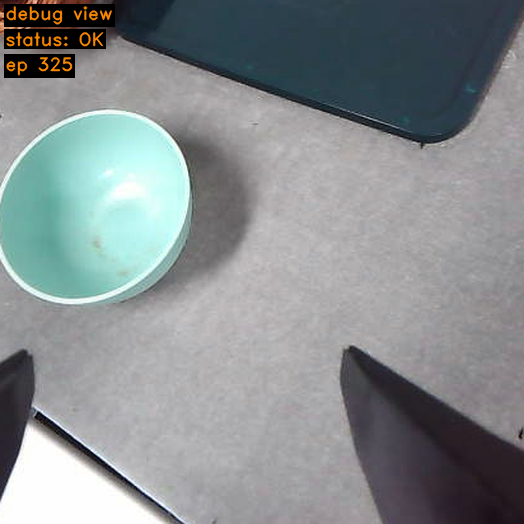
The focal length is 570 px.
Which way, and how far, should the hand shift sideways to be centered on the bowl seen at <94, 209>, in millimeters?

Left by 62 millimeters.

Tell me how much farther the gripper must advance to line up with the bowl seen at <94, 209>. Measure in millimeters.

257 millimeters.

